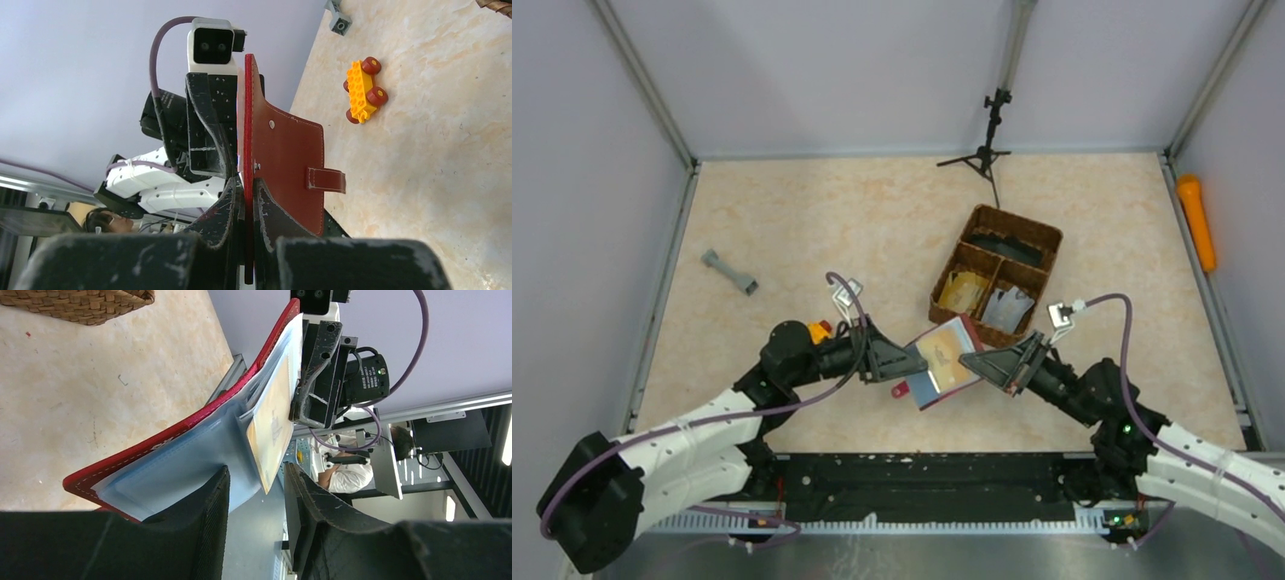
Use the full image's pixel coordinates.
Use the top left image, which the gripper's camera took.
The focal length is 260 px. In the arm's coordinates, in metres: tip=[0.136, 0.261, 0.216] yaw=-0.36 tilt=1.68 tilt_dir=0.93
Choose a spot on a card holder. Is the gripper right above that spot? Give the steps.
Card holder: pixel (290, 160)
Where the gripper would land: (507, 260)
Offset right in the image ≈ -0.001 m
Offset up in the image ≈ 0.039 m
Image right, in the arm's axes = (cos(yaw), sin(yaw)) = (cos(-0.36), sin(-0.36)) = (0.936, -0.352)
Image up, in the arm's axes = (-sin(yaw), cos(yaw)) = (0.352, 0.936)
Move = offset right × image right + offset up × image up = -0.001 × (0.936, -0.352) + 0.039 × (0.352, 0.936) = (0.013, 0.037) m
New position = tip + move = (0.136, 0.261) + (0.013, 0.037) = (0.149, 0.298) m
Distance to move = √(0.013² + 0.037²) = 0.039 m
Lined up (within 0.02 m)? 0.039 ≥ 0.02, so no
